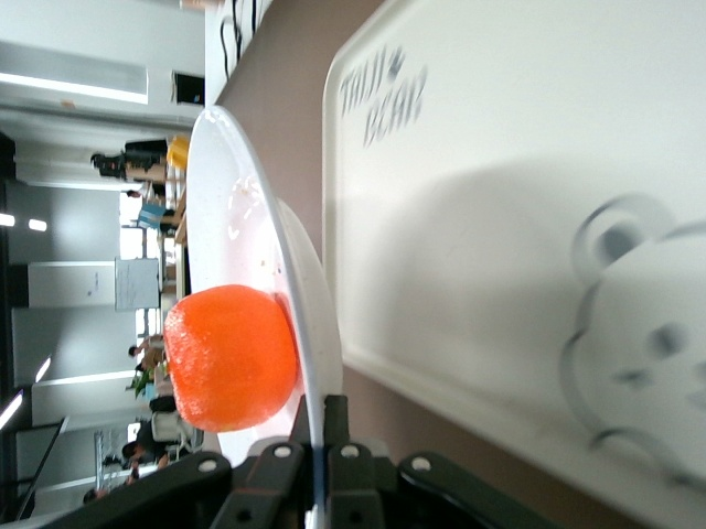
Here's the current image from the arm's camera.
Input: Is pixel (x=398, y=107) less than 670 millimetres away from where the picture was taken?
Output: Yes.
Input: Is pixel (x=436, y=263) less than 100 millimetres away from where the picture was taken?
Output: No.
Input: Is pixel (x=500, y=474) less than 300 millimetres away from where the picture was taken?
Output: Yes.
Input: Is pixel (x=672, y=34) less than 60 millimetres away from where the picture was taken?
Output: No.
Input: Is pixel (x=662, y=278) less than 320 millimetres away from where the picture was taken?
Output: Yes.
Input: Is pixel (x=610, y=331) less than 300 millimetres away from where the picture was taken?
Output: Yes.
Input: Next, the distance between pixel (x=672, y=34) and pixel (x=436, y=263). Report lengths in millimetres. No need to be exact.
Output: The direct distance between pixel (x=672, y=34) and pixel (x=436, y=263) works out to 147 millimetres.
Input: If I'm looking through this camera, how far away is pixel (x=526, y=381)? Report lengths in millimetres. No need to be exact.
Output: From the viewpoint of this photo, pixel (x=526, y=381) is 192 millimetres away.
